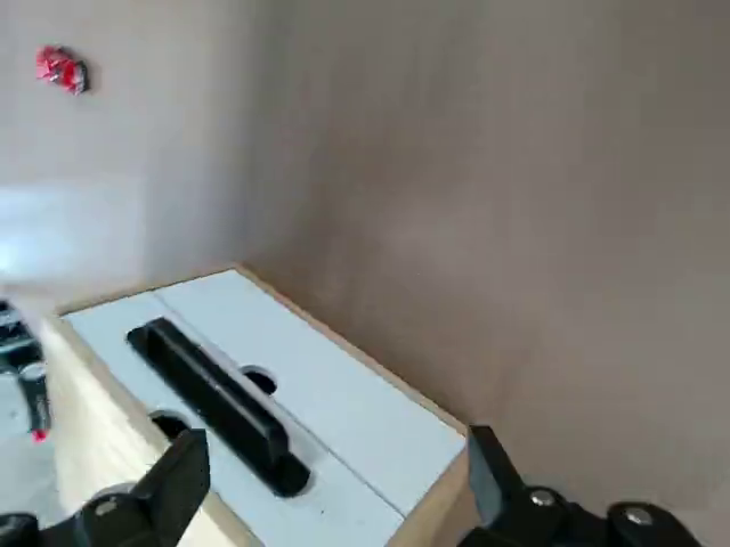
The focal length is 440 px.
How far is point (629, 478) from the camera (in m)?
0.310
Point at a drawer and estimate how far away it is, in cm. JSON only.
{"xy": [376, 445], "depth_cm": 33.5}
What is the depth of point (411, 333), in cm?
40.4
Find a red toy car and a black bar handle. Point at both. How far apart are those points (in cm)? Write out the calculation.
Red toy car: at (57, 65), depth ≈ 71.6 cm
Black bar handle: at (236, 416), depth ≈ 31.2 cm
Gap across the image ≈ 60.5 cm
Depth gap = 71.6 - 31.2 = 40.4 cm
Distance = sqrt(gap across the image^2 + depth gap^2) = sqrt(60.5^2 + 40.4^2) = 72.7 cm
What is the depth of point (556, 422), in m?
0.335
